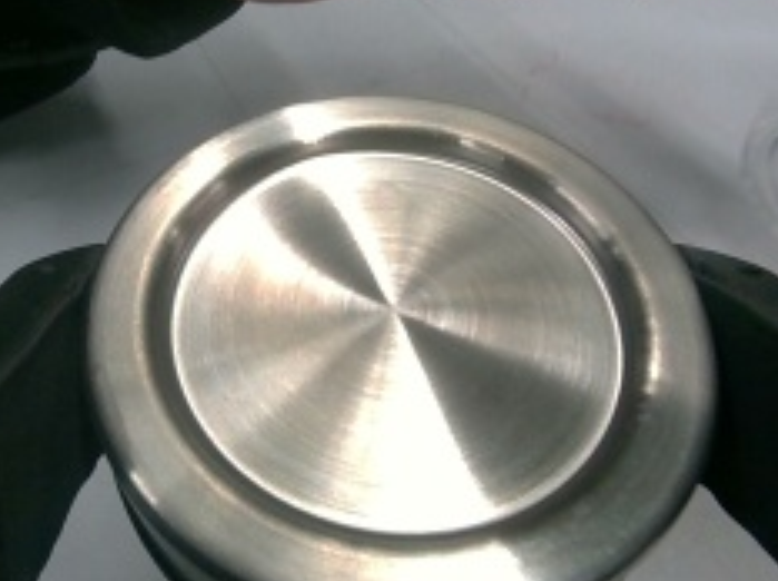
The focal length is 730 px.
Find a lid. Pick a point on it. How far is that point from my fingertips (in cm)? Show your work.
Where the fingertips would meet: at (373, 288), depth: about 11.2 cm
Lid: at (402, 358), depth: about 7.4 cm
Ahead = object depth - fingertip depth = 7.4 - 11.2 = -3.8 cm
Right of the fingertips: about 0.0 cm
Down from the fingertips: about 0.5 cm
Straight-line distance = sqrt(ahead^2 + right^2 + down^2) = sqrt((-3.8)^2 + 0.0^2 + 0.5^2) = 3.8 cm
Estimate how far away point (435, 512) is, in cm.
6.6
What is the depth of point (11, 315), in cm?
7.3
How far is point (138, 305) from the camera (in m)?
0.077
